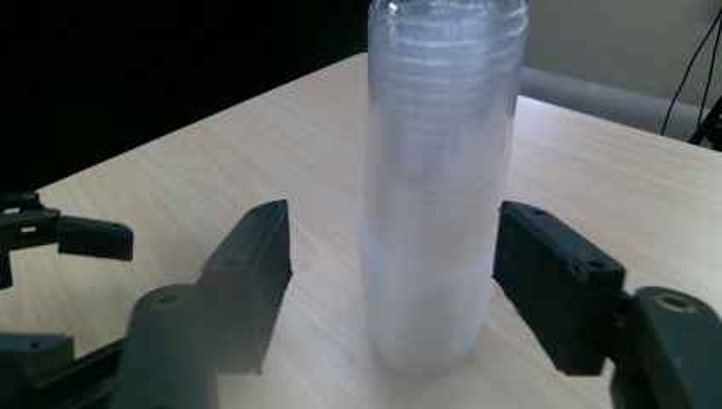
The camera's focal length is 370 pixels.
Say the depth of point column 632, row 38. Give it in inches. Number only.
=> 48.4
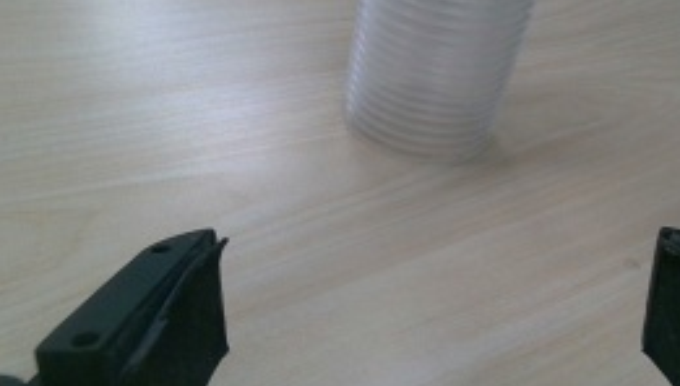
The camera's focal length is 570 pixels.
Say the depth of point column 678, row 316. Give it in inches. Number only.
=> 3.3
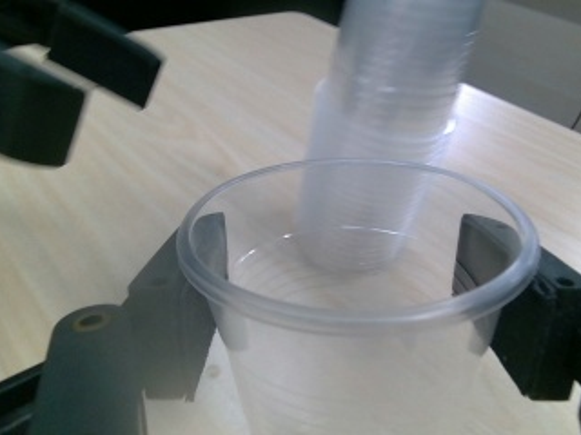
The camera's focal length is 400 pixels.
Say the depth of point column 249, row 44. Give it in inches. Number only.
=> 19.4
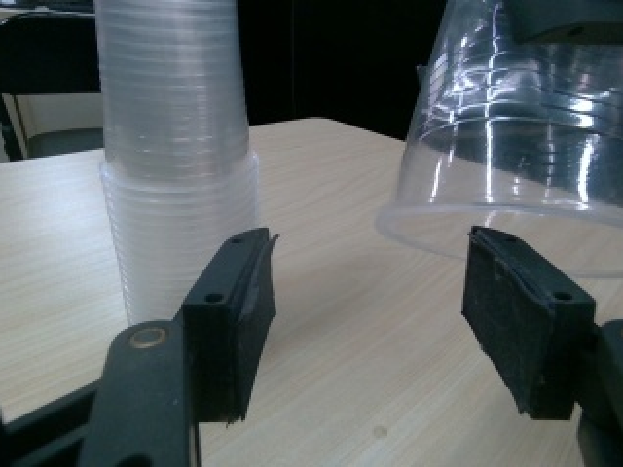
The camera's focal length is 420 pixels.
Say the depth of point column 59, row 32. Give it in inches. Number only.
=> 36.0
